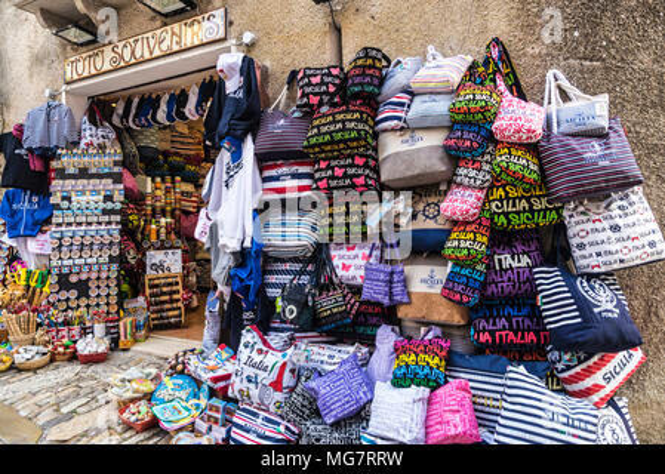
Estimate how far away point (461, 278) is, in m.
2.246
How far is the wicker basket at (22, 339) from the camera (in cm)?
428.9
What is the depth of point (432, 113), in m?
2.389
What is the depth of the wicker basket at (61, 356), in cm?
414.5
